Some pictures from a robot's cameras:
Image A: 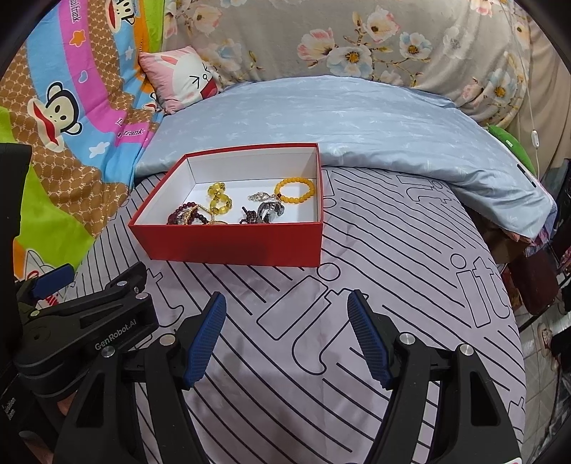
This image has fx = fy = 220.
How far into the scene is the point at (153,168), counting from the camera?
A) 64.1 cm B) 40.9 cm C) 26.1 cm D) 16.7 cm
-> B
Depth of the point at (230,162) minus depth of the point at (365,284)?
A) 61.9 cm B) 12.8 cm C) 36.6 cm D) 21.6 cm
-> B
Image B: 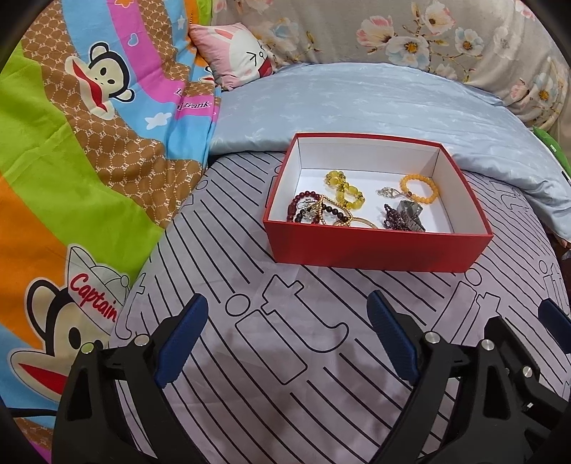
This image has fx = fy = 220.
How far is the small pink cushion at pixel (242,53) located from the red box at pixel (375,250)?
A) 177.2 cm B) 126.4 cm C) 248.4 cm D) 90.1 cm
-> D
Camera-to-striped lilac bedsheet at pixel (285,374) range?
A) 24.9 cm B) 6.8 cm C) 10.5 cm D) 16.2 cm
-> D
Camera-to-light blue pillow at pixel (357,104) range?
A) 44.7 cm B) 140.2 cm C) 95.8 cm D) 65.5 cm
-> A
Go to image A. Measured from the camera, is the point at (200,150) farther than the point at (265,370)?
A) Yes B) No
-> A
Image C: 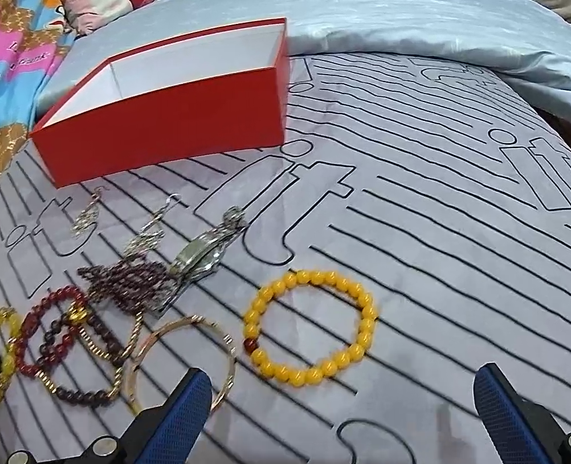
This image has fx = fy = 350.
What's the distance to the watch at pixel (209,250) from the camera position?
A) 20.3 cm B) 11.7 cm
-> A
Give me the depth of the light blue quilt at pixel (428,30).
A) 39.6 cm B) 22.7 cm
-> A
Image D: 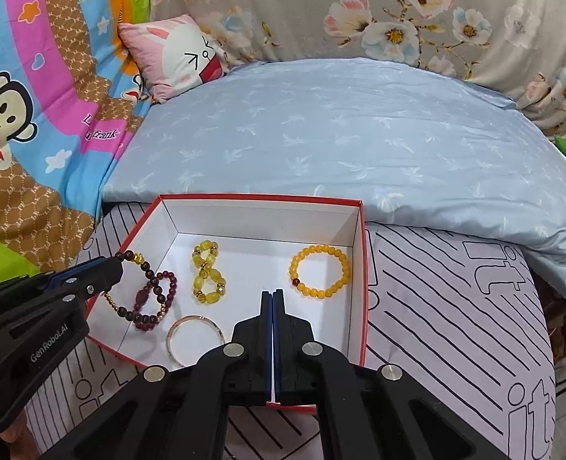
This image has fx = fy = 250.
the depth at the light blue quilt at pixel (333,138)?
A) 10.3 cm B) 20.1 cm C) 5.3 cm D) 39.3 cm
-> D
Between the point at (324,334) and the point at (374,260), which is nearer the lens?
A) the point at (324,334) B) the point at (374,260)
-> A
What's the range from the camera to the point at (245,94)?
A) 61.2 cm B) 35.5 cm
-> A
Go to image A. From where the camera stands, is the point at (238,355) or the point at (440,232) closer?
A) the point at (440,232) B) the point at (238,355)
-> B
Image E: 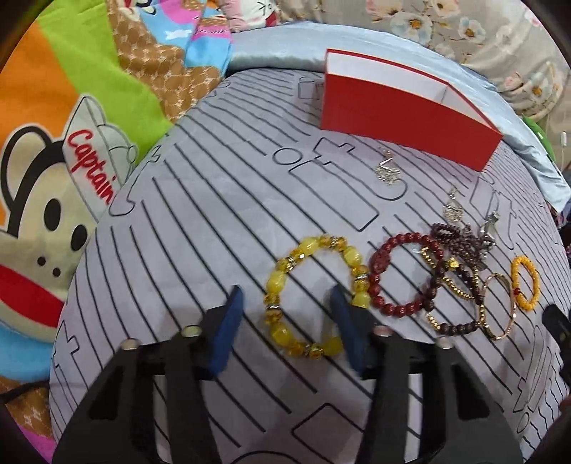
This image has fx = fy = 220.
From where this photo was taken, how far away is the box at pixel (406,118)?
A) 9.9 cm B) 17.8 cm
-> B
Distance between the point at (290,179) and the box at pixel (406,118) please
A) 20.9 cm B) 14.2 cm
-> B
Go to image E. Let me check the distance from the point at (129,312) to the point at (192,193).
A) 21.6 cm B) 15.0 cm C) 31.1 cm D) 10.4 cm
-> D
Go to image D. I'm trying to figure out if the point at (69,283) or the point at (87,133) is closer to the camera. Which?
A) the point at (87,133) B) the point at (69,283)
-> B
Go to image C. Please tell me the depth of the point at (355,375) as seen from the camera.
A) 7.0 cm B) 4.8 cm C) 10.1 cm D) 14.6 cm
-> D
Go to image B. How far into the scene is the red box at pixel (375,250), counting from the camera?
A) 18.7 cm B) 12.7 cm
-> A
